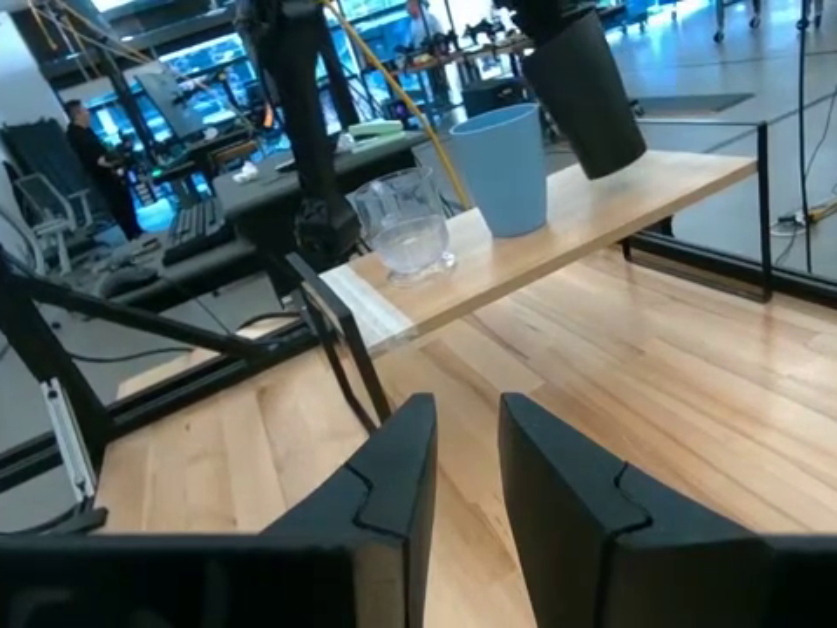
Operator: How far back from the lens is the blue cup near (503, 166) in cm? Digits only.
Robot: 48.7
Operator: the blue cup near (503, 166), width
In cm, please. Digits only.
Robot: 7.5
Operator: Depth reading at the black cup near (583, 79) in cm? Digits only.
Robot: 50.3
Operator: Give the true size of the blue cup near (503, 166) along its longest axis. In cm, please. Digits only.
Robot: 11.3
